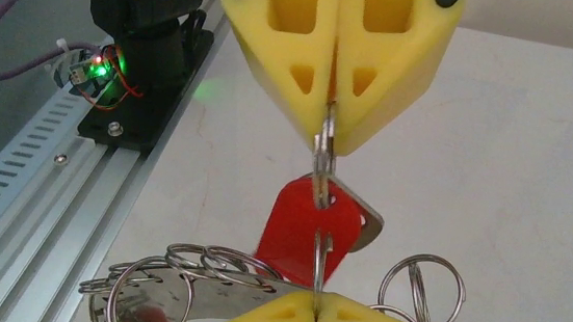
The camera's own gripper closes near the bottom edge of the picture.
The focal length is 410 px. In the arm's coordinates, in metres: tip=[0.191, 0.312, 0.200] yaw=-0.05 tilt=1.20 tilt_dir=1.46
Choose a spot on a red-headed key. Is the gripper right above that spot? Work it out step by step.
Red-headed key: at (304, 224)
Spot straight below the gripper: below the image
Error right in the image ≈ -0.005 m
Error up in the image ≈ 0.019 m
Image right, in the arm's axes = (cos(yaw), sin(yaw)) = (cos(-0.05), sin(-0.05)) = (0.999, -0.050)
Image up, in the arm's axes = (-sin(yaw), cos(yaw)) = (0.050, 0.999)
Move = error right * image right + error up * image up = -0.005 * (0.999, -0.050) + 0.019 * (0.050, 0.999) = (-0.004, 0.019) m
New position = tip + move = (0.191, 0.312) + (-0.004, 0.019) = (0.187, 0.331) m
Distance to move = sqrt((-0.004)^2 + 0.019^2) = 0.019 m
Lined up (within 0.02 m)? 0.019 < 0.02, so yes
